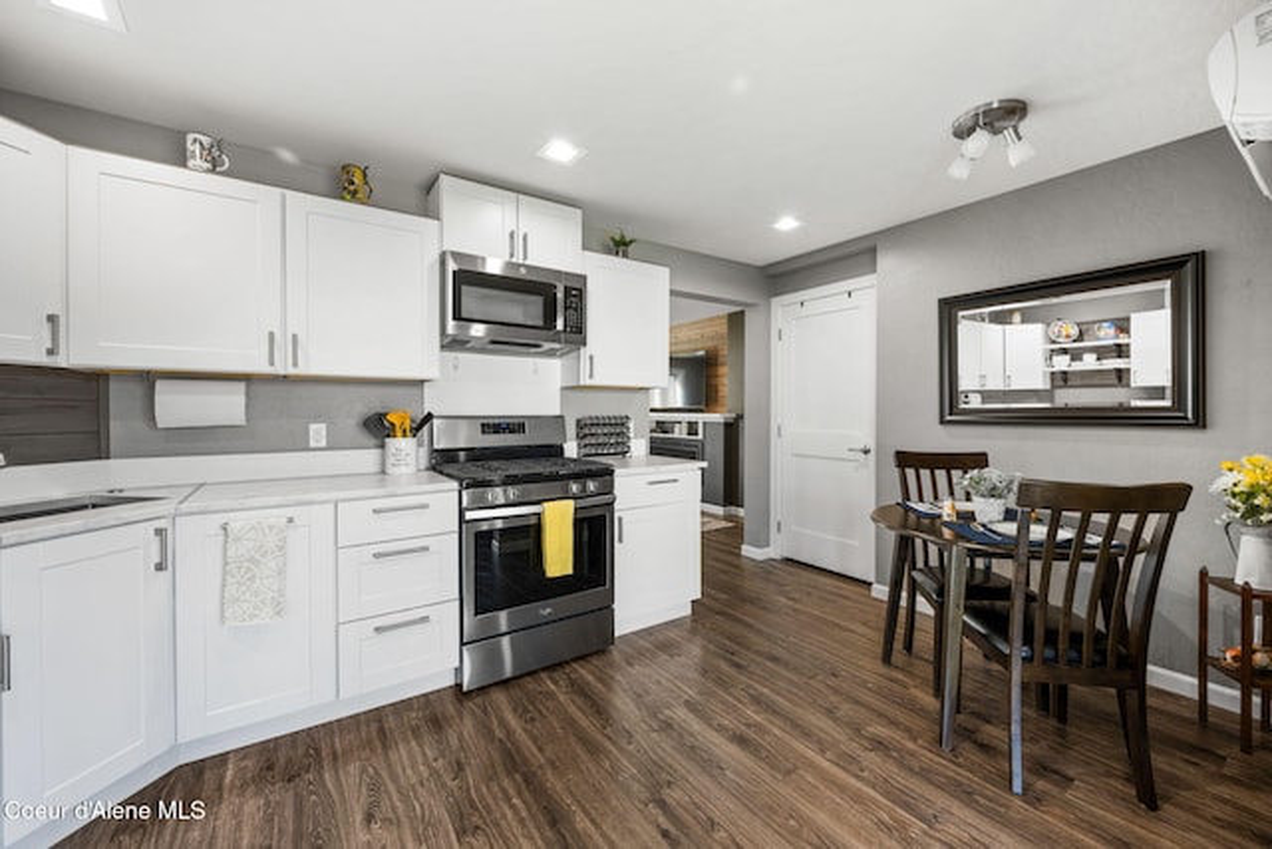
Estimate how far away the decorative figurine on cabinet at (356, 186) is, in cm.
256.2
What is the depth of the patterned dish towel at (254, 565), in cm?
194.7
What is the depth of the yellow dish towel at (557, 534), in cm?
256.1
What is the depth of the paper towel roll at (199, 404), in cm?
230.6
